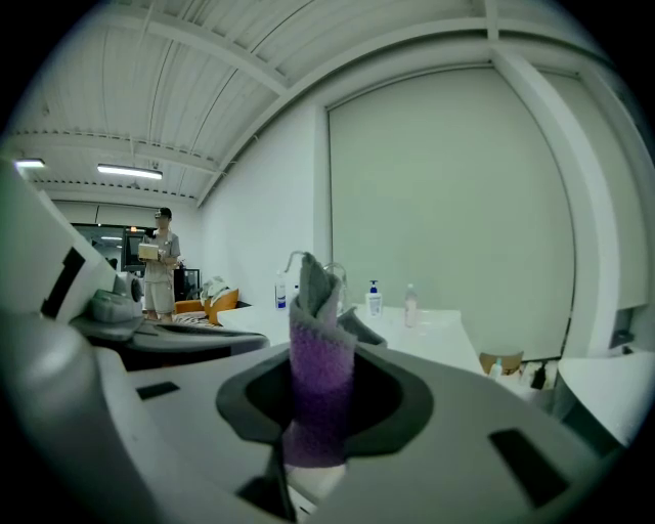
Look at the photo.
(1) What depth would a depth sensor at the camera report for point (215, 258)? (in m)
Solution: 2.18
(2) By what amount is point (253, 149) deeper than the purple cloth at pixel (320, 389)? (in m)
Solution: 1.55
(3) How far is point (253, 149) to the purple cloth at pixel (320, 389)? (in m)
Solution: 2.39
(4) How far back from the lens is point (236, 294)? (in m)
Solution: 1.50
